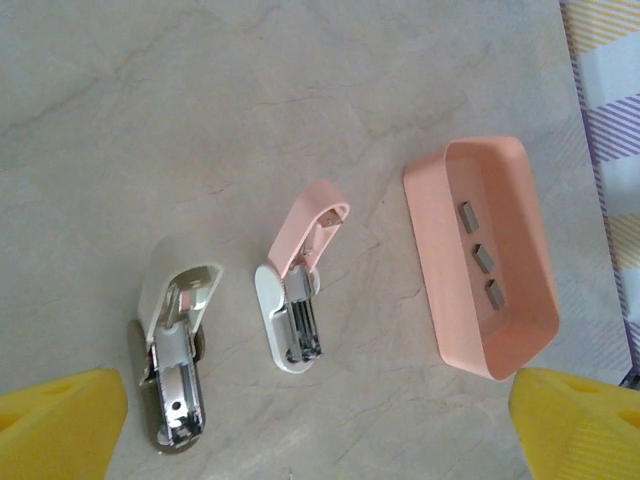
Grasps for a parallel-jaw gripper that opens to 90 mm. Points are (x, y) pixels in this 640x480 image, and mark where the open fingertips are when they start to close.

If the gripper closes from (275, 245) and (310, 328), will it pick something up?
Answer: No

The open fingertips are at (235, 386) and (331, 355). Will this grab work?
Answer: No

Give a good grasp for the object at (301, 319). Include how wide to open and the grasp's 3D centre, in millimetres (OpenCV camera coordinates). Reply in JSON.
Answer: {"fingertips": [[253, 301], [327, 275]], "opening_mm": 50, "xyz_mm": [-12, 25, 216]}

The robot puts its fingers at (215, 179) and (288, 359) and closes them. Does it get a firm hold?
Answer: No

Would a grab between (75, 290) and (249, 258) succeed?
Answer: Yes

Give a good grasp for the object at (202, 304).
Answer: [[111, 369], [222, 340]]

